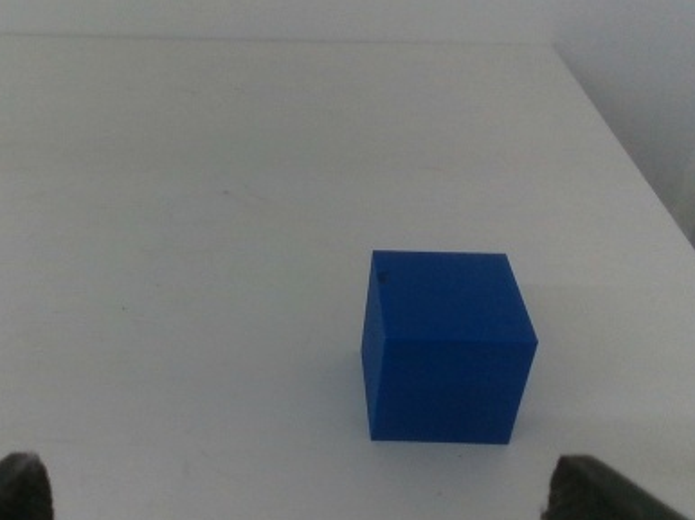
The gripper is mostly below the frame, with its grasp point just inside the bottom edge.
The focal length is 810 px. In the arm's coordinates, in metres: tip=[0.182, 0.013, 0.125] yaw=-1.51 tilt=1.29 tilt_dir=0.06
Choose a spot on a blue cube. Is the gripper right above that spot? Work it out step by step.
Blue cube: pixel (449, 344)
Where the gripper would land: below the picture
Error right in the picture ≈ 0.057 m
Error up in the picture ≈ 0.132 m
Picture right, in the arm's axes = (cos(yaw), sin(yaw)) = (cos(-1.51), sin(-1.51)) = (0.061, -0.998)
Picture up, in the arm's axes = (-sin(yaw), cos(yaw)) = (0.998, 0.061)
Move = error right × picture right + error up × picture up = 0.057 × (0.061, -0.998) + 0.132 × (0.998, 0.061) = (0.135, -0.049) m
New position = tip + move = (0.182, 0.013) + (0.135, -0.049) = (0.317, -0.036) m
Distance to move = √(0.135² + (-0.049)²) = 0.144 m
Lined up (within 0.02 m)? 0.144 ≥ 0.02, so no
